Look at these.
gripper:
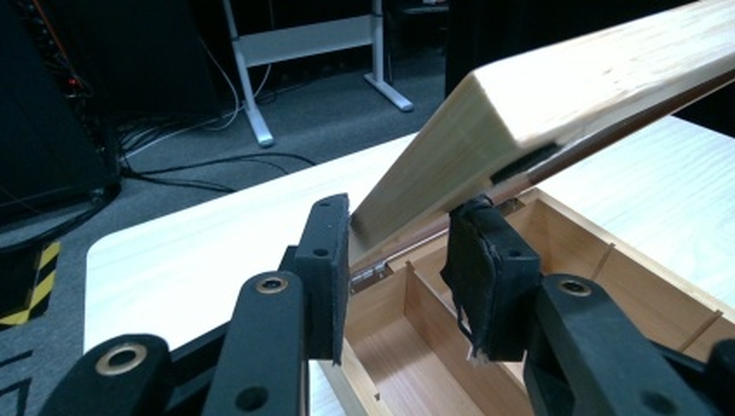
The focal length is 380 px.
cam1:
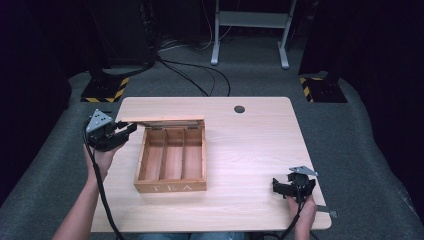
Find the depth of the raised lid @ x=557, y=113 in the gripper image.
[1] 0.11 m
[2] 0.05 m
2
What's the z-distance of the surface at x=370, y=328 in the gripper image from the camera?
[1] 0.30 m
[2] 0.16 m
1
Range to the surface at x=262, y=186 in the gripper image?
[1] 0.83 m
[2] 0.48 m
2
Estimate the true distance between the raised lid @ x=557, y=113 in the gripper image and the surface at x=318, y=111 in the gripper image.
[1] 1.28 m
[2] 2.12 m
2
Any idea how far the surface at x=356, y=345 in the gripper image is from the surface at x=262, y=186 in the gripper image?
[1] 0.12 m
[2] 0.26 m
2
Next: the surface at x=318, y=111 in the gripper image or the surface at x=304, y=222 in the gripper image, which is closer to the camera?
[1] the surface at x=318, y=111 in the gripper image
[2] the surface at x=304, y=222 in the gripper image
2
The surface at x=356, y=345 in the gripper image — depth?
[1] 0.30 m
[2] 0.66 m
1
